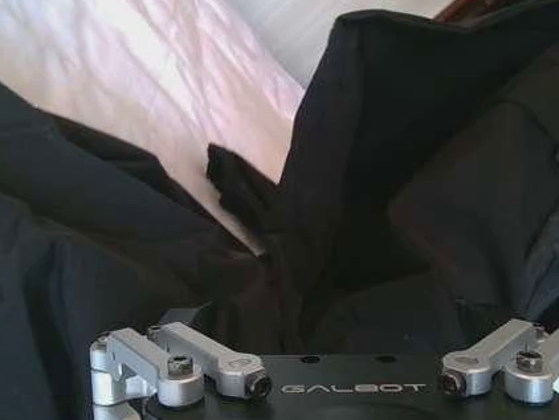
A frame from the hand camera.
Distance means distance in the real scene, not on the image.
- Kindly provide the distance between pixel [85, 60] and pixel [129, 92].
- Approximately 5.7 centimeters
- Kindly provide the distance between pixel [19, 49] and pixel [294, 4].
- Approximately 338.0 centimeters
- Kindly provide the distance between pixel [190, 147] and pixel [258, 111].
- Approximately 37.1 centimeters
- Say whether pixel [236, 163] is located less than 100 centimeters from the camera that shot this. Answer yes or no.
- Yes
